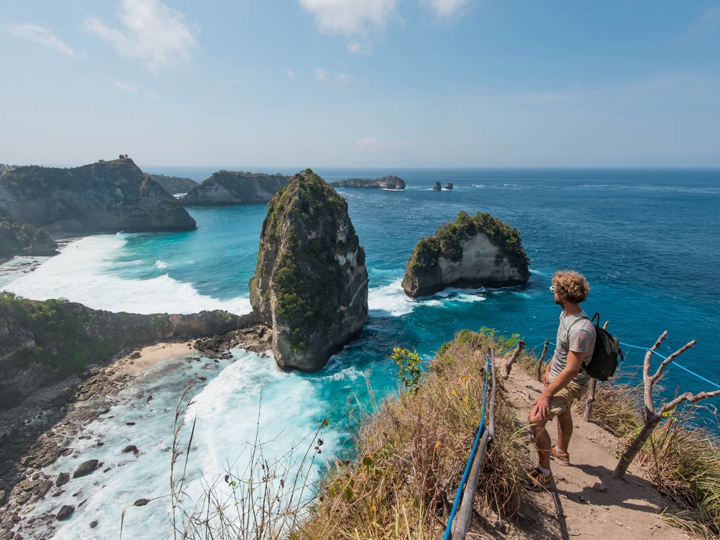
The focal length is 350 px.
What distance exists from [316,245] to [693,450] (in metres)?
25.5

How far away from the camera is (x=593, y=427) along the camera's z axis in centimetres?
697

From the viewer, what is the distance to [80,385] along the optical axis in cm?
2463

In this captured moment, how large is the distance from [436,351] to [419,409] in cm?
2220

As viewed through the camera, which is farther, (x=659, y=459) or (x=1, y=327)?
(x=1, y=327)

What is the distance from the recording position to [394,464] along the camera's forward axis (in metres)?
4.58

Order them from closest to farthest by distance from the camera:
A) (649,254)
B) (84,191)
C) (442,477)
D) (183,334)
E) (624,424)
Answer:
(442,477), (624,424), (183,334), (649,254), (84,191)

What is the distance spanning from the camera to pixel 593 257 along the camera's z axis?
46.2 metres

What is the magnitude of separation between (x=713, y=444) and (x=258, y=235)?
6806 centimetres

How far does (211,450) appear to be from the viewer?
18588 millimetres

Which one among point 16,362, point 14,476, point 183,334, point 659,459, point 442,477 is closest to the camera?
point 442,477

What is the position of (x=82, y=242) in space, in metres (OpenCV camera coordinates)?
(-50.19, -5.04, 64.78)

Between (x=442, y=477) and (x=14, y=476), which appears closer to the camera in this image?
(x=442, y=477)

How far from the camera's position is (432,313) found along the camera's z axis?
1331 inches

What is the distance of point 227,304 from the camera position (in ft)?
117

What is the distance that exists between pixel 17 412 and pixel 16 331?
564 cm

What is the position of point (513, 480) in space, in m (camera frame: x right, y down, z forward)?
(2.02, 2.77, 4.47)

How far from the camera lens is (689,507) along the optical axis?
482cm

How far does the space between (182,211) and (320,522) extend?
274 feet

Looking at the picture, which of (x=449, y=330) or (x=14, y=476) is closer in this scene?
(x=14, y=476)

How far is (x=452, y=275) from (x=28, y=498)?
36.3m

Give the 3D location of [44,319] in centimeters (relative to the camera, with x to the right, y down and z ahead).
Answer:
(-2312, 361, 2633)

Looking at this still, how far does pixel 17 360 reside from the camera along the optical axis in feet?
78.1
